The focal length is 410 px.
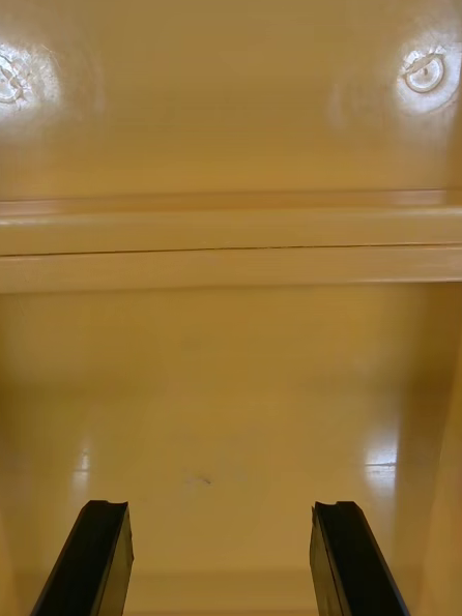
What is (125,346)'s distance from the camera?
24.1 cm

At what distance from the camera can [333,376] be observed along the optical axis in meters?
0.25

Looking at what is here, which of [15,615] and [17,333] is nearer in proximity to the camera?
[17,333]

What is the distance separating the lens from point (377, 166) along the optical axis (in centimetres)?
21.7

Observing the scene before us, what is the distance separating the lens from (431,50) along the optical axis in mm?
202

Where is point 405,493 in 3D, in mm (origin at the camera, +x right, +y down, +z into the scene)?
(119, 127, 277)

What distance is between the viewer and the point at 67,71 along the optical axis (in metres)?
0.20

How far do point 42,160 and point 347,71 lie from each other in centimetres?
16.1

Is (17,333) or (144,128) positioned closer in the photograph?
(144,128)

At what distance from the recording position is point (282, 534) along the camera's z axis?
0.934 feet

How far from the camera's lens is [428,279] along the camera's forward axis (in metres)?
0.17

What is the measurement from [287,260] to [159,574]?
0.856 ft

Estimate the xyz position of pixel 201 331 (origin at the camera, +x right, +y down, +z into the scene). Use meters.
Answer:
(-0.017, 0.014, 0.240)

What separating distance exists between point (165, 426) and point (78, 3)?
0.754 ft

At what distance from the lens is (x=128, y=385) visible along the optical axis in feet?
0.81

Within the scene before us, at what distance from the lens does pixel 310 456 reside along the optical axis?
266 mm

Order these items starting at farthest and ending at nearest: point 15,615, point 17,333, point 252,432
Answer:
point 15,615 → point 252,432 → point 17,333

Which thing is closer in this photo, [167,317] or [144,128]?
[144,128]

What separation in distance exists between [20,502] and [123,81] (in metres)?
0.27

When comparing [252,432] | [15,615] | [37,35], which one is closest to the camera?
[37,35]

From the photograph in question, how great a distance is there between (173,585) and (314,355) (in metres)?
0.21

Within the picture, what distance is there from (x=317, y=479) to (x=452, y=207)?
19.2 centimetres

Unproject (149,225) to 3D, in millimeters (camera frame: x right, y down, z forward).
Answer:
(-32, -32, 159)
